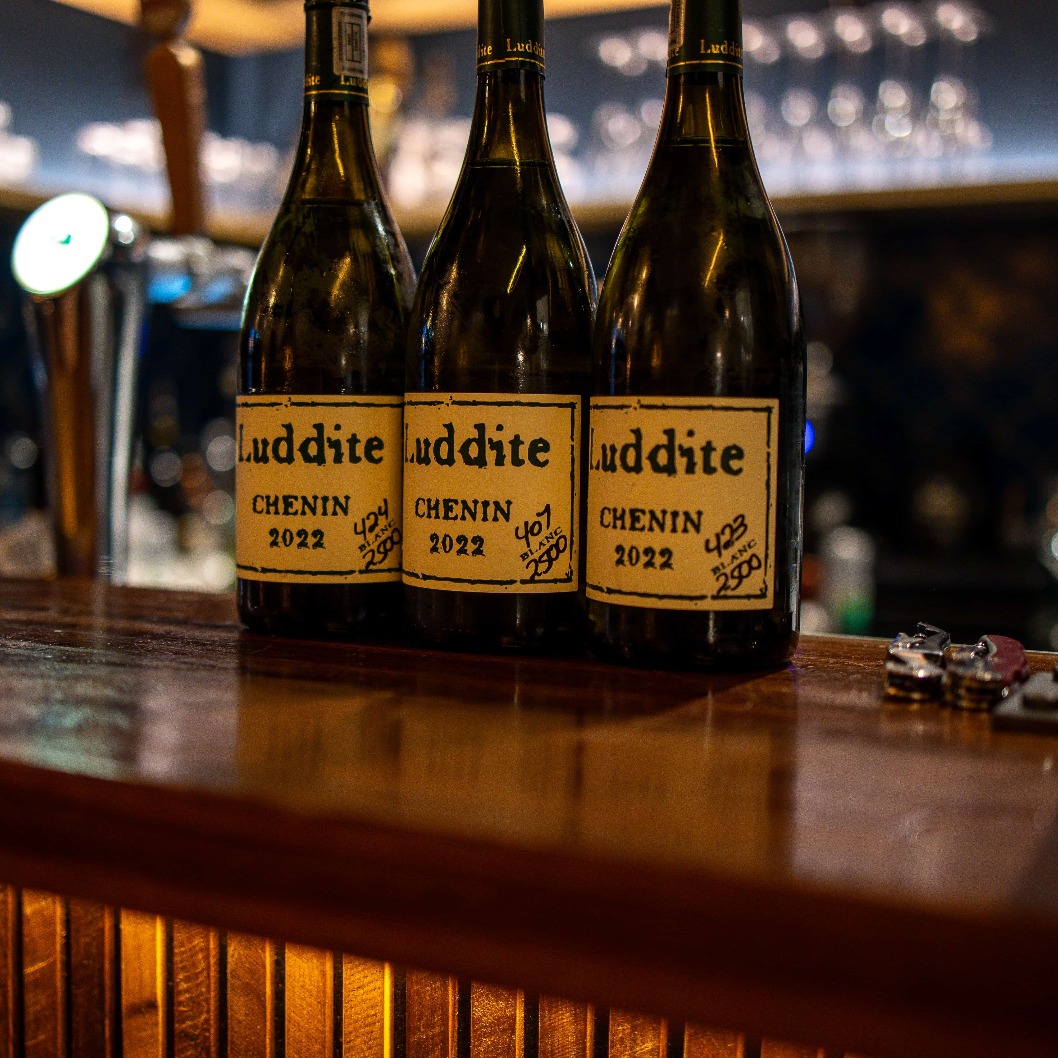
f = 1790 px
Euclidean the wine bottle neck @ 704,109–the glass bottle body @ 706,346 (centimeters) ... 10
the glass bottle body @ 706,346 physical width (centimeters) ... 8
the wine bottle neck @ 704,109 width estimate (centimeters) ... 3
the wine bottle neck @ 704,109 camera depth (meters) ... 0.70
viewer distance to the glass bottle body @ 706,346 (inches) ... 26
